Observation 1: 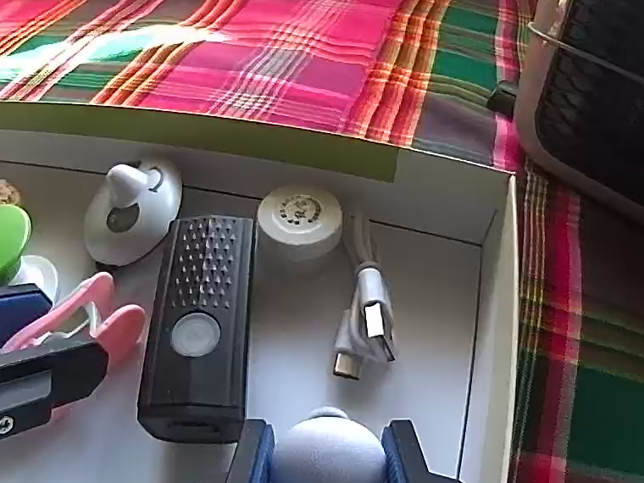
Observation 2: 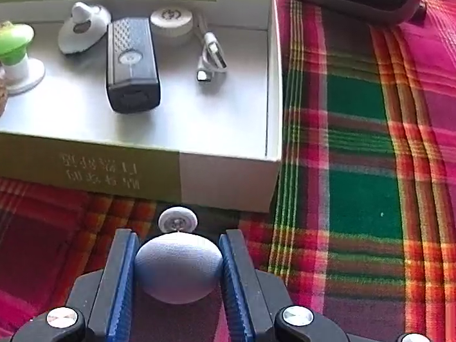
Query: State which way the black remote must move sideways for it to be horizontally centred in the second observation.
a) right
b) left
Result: a
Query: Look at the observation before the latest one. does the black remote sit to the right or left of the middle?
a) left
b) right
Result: a
